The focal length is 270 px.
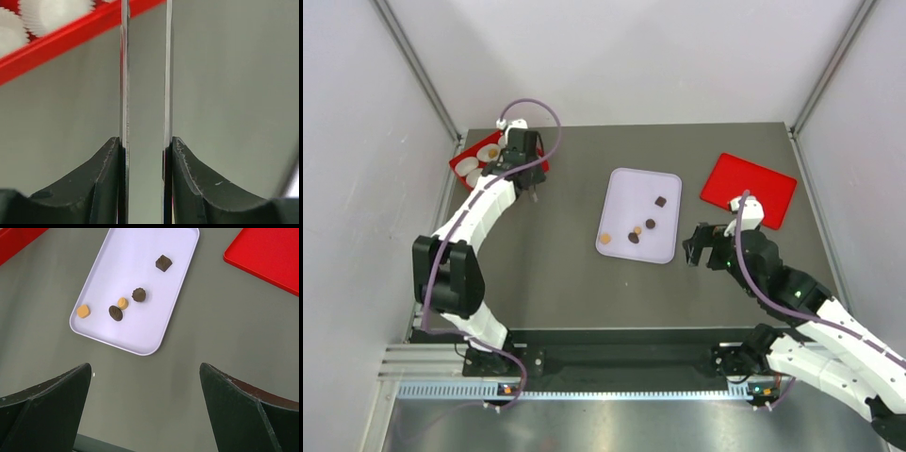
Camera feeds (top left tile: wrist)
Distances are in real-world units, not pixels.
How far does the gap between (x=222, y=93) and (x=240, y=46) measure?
57 mm

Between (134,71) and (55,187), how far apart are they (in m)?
0.23

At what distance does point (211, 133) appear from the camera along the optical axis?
1.011 feet

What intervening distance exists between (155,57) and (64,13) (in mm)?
109

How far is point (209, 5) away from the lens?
0.994ft

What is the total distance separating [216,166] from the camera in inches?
12.20

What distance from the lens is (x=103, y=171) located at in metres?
0.10

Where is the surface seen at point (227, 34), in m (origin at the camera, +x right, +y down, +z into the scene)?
(0.087, -0.087, 0.305)

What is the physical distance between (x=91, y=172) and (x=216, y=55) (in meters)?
0.25

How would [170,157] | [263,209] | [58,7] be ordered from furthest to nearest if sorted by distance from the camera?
1. [58,7]
2. [170,157]
3. [263,209]

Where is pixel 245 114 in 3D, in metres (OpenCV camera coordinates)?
(0.109, 0.002, 0.309)

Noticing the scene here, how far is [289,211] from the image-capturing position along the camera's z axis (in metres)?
0.03

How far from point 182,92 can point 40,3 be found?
0.18 meters

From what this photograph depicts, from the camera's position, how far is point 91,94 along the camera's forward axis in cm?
30.0

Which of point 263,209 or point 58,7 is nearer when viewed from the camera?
point 263,209

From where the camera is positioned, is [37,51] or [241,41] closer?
[37,51]

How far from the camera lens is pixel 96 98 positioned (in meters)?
0.30

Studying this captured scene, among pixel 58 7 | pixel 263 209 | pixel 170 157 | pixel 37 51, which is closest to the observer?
pixel 263 209

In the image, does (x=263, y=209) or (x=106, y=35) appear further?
(x=106, y=35)

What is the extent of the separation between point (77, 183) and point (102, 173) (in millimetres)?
11

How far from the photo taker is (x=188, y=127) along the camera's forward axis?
12.07 inches

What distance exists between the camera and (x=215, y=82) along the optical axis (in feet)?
1.00

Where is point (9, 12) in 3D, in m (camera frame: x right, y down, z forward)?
(-0.141, -0.101, 0.267)
